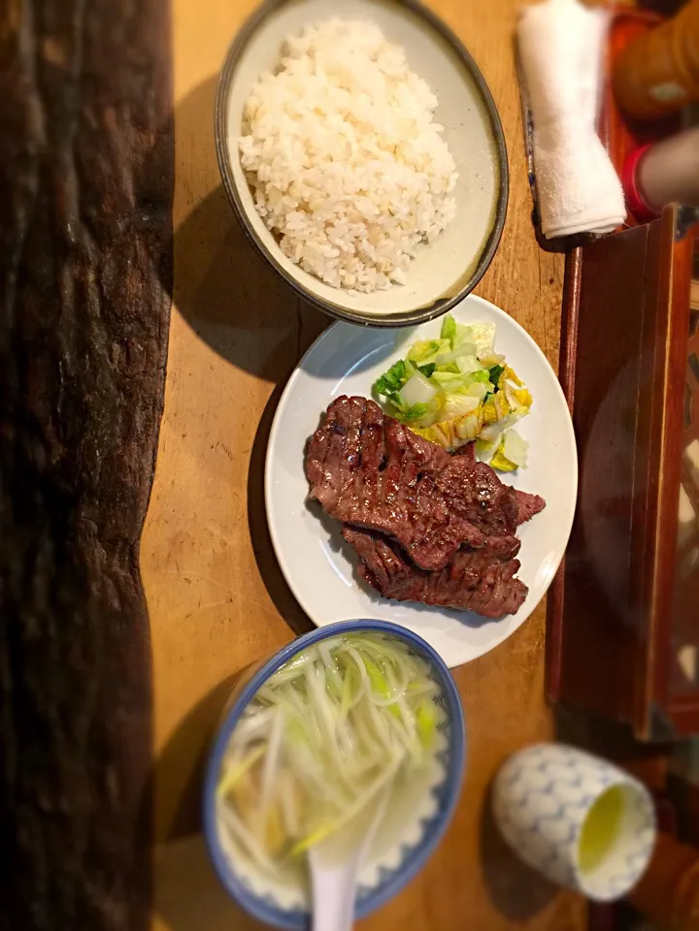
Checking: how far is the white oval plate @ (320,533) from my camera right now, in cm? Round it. Around 51 centimeters
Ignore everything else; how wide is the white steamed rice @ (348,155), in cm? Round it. Around 13 centimeters
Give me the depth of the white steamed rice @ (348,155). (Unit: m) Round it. Around 0.45 meters
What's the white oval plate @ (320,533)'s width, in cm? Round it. Around 20 centimeters
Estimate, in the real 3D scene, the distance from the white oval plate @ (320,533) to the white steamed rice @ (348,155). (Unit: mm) Around 197 millimeters
